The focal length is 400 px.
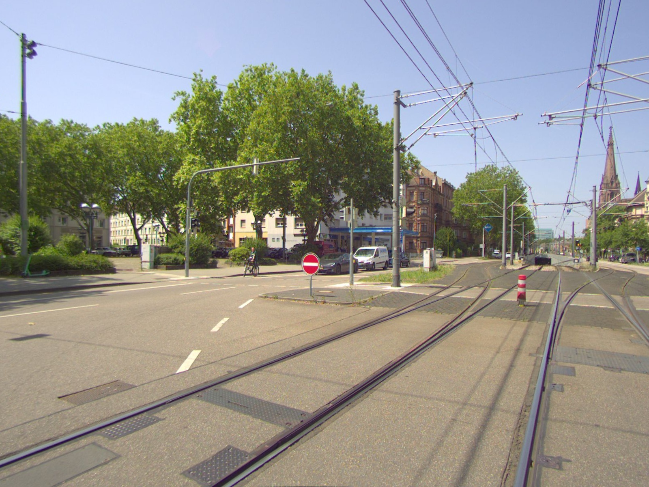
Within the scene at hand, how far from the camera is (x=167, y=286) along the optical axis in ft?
48.5

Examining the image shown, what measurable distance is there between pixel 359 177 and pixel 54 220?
56482 mm

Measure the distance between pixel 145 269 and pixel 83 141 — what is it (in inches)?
1383

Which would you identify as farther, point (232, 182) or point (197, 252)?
point (232, 182)

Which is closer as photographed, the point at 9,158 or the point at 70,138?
the point at 9,158

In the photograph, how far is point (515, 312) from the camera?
9.29 meters

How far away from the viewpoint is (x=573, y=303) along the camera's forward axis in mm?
11093

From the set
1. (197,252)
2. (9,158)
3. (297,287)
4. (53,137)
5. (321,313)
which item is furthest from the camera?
(53,137)

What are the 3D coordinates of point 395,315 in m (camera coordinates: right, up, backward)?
(1.52, -1.49, -8.69)

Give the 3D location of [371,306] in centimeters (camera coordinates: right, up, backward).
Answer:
(114, -148, -988)

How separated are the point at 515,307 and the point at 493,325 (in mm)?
2696

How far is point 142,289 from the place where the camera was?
1344cm

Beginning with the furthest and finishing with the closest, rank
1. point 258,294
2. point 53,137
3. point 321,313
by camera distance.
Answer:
point 53,137 > point 258,294 > point 321,313

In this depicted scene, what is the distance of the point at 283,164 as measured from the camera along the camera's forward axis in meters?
39.3

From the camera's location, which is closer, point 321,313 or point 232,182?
point 321,313

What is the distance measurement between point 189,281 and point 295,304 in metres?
8.44

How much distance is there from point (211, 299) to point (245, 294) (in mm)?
1314

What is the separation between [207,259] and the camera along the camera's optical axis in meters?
28.6

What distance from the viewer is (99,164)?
5376 cm

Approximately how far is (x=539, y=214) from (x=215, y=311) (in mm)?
50233

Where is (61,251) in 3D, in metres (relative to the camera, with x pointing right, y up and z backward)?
(-14.19, -0.40, -20.90)

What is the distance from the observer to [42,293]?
12424 millimetres

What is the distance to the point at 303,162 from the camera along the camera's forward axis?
125ft
